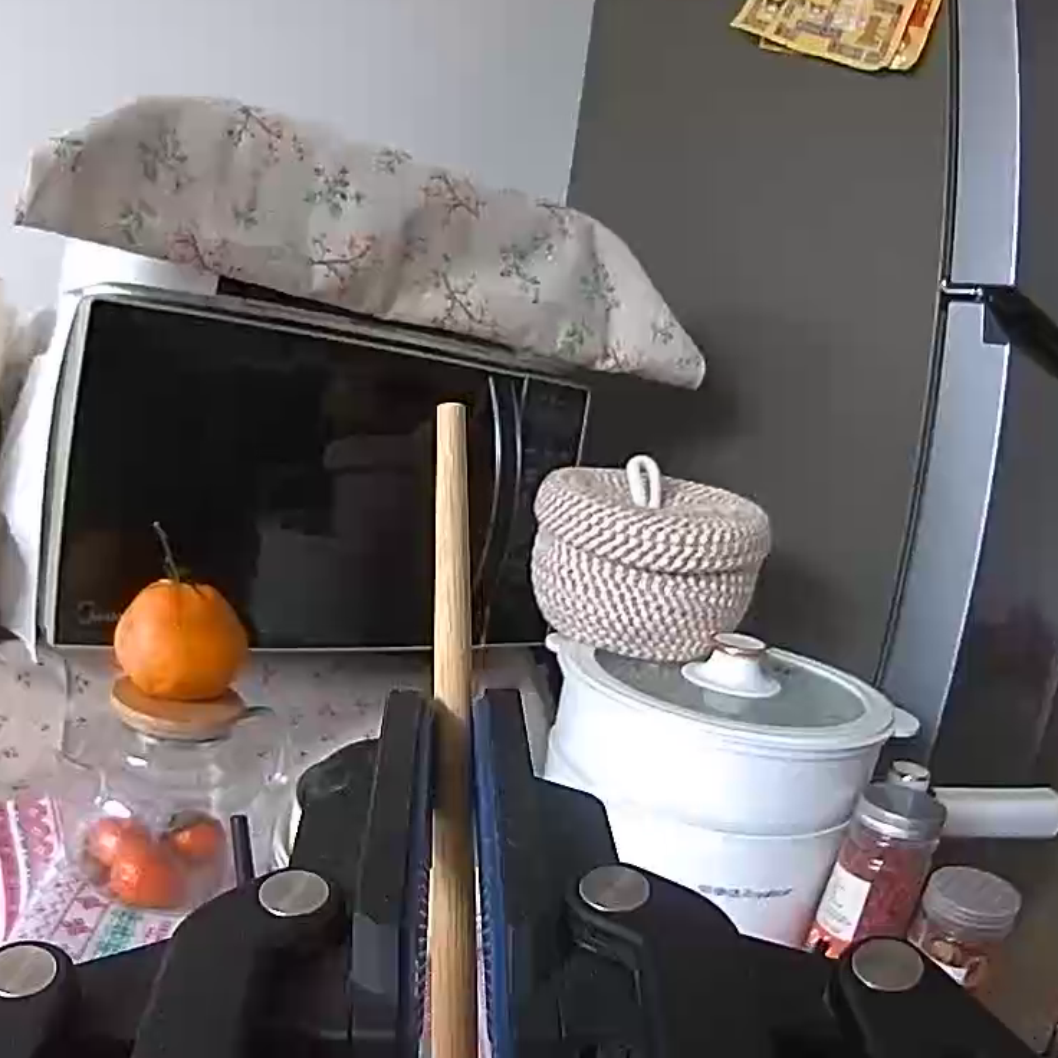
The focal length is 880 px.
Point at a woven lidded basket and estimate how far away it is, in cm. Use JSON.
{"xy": [649, 551], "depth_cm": 56.4}
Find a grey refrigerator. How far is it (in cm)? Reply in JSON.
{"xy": [886, 242], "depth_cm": 77.3}
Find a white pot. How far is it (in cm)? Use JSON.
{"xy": [720, 759], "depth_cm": 47.9}
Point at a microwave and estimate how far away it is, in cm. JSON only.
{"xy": [311, 479], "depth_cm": 68.2}
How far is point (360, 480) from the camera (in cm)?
70.7
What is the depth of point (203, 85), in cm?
89.6
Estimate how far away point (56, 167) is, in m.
0.468
